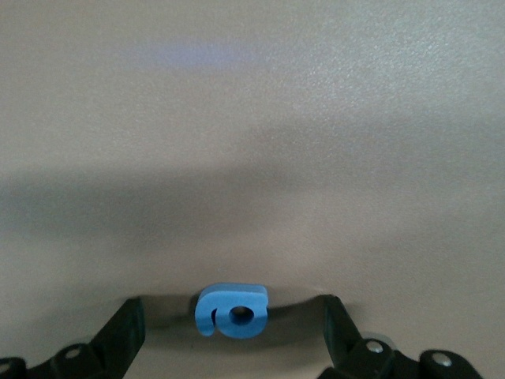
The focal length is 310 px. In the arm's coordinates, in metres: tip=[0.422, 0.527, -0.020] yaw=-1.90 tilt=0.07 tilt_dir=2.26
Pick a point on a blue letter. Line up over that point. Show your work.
Blue letter: pixel (232, 312)
Spot straight below the gripper: (234, 301)
Error right in the picture ≈ 0.001 m
Error up in the picture ≈ 0.007 m, ignoring height (the point only appears below the landing spot because of the viewpoint)
Picture right, in the arm's axes = (cos(yaw), sin(yaw)) = (cos(-1.90), sin(-1.90)) = (-0.323, -0.946)
Picture up, in the arm's axes = (-sin(yaw), cos(yaw)) = (0.946, -0.323)
Move = error right × picture right + error up × picture up = 0.001 × (-0.323, -0.946) + 0.007 × (0.946, -0.323) = (0.006, -0.003) m
Target = tip + move = (0.422, 0.527) + (0.006, -0.003) = (0.428, 0.524) m
Distance to move = √(0.006² + (-0.003)²) = 0.007 m
Lined up already (within 0.02 m)? 0.007 < 0.02, so yes
